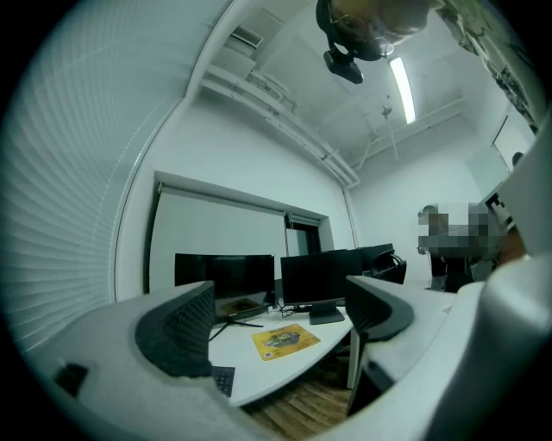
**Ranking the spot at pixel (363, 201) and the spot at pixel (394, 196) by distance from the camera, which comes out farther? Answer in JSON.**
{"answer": "spot at pixel (363, 201)"}

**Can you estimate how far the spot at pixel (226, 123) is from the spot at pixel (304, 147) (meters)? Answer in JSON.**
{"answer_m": 1.15}

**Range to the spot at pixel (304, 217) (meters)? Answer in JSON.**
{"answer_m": 1.87}

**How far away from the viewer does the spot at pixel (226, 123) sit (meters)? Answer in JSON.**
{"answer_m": 1.22}

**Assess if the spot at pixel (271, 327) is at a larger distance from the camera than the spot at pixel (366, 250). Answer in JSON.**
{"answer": false}

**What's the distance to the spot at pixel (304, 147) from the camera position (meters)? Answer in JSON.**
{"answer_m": 1.81}

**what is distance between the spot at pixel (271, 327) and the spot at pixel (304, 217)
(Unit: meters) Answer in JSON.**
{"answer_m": 1.46}

